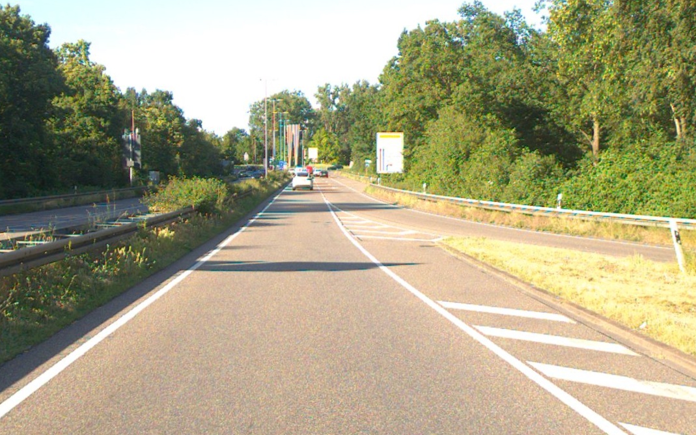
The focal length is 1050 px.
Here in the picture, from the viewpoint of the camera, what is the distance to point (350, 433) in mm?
6721

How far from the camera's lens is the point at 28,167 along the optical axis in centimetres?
7470

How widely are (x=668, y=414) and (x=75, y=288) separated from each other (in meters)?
9.44

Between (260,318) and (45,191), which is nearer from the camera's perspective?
(260,318)

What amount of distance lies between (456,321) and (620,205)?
88.7 feet

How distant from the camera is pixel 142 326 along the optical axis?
11.5 meters

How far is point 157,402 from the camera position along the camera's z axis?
24.7 ft

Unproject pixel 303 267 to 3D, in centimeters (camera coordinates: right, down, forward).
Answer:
(-82, 89, 1930)

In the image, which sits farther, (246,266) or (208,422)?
(246,266)

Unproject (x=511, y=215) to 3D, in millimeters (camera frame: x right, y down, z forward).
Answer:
(6508, -74, 42062)

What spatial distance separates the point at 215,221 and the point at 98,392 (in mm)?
26112

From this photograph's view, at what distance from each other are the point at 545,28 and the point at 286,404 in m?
68.3

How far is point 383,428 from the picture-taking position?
6852 millimetres

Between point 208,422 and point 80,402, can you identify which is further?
point 80,402

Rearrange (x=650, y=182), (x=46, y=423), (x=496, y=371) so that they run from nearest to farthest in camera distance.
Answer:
(x=46, y=423) < (x=496, y=371) < (x=650, y=182)

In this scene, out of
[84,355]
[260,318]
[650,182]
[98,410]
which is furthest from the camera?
[650,182]

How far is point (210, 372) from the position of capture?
8731mm

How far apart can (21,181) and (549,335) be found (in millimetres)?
63345

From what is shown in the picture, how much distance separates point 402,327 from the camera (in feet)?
37.7

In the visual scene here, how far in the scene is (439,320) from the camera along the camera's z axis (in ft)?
40.5

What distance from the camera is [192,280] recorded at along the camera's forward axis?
55.0 feet

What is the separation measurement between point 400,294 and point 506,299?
152cm

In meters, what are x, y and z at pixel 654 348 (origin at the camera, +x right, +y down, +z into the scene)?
(2.99, 1.22, 10.35)
